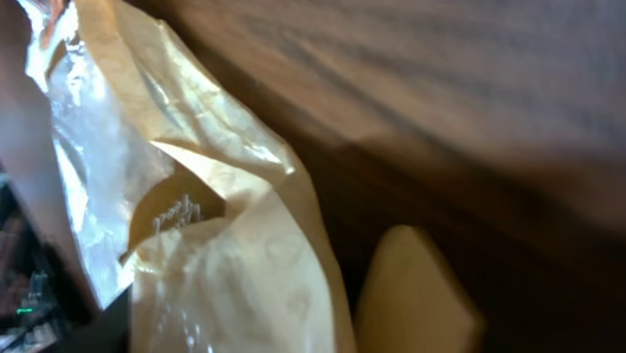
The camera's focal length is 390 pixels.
end effector aim correction toward the packet at [192, 200] (centimeters): left 1.7, then up 1.8
the packet at [192, 200] ahead of fingertips along the gripper's axis (centimeters): 0.7
